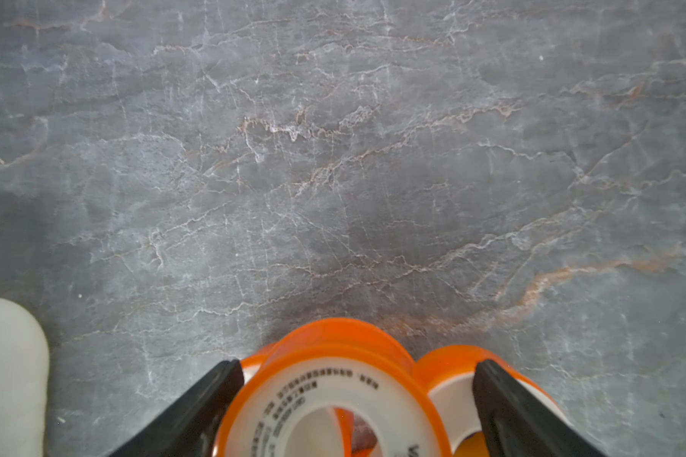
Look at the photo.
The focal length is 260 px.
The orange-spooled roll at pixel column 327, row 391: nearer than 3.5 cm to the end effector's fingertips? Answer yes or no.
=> Yes.
